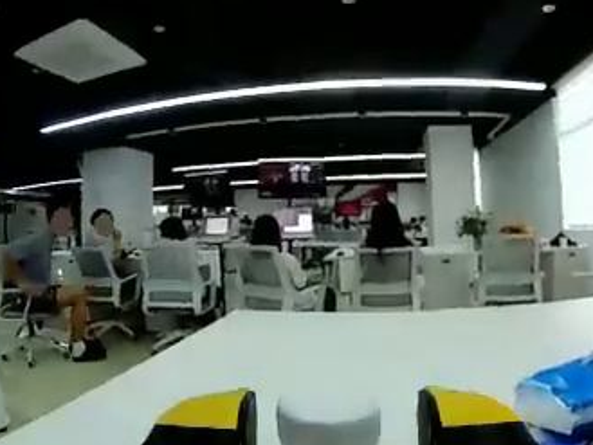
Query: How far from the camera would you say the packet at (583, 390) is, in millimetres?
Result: 277 mm
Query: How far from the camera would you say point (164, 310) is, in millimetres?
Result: 3374 mm
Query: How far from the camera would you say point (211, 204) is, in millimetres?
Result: 4553 mm
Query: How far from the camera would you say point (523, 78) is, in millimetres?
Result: 4287 mm
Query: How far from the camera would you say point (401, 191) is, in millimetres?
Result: 5659 mm
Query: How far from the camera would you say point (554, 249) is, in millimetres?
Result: 2867 mm
